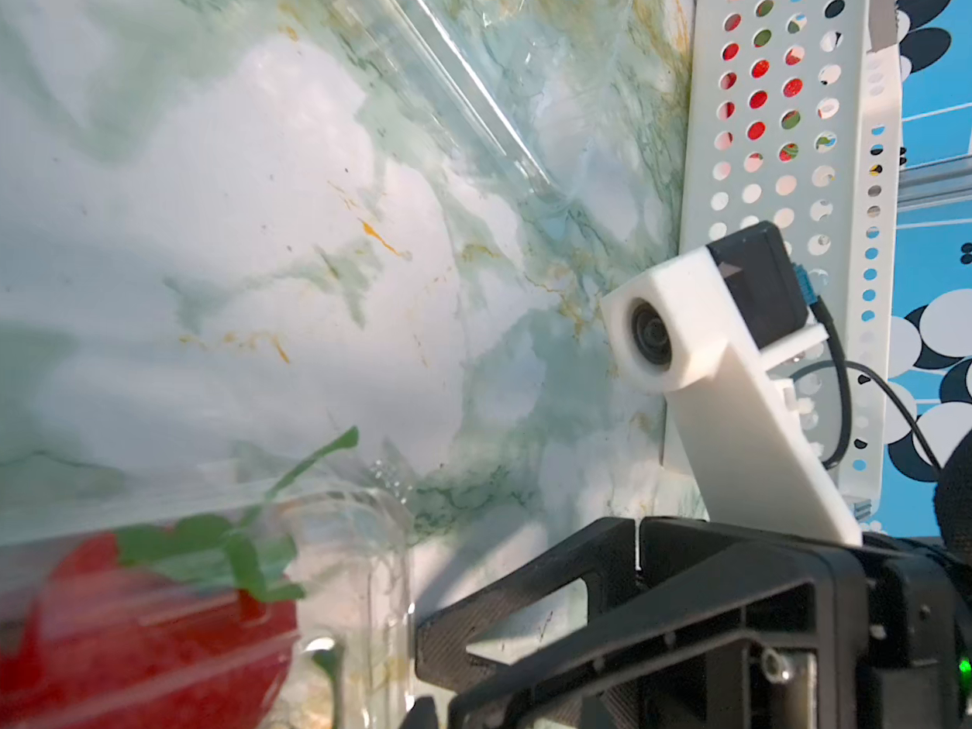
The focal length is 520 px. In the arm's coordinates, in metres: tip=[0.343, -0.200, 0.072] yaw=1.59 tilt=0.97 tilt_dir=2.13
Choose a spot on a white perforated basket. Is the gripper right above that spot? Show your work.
White perforated basket: at (794, 99)
Going straight down, the gripper lands at: (317, 642)
Offset right in the picture ≈ 0.214 m
Offset up in the picture ≈ 0.193 m
Picture right, in the arm's axes = (cos(yaw), sin(yaw)) = (cos(1.59), sin(1.59)) = (-0.019, 1.000)
Picture up, in the arm's axes = (-sin(yaw), cos(yaw)) = (-1.000, -0.019)
Move = offset right × picture right + offset up × picture up = 0.214 × (-0.019, 1.000) + 0.193 × (-1.000, -0.019) = (-0.197, 0.210) m
Target = tip + move = (0.343, -0.200) + (-0.197, 0.210) = (0.146, 0.010) m
Distance to move = √((-0.197)² + 0.210²) = 0.288 m
Lined up (within 0.02 m)? 0.288 ≥ 0.02, so no
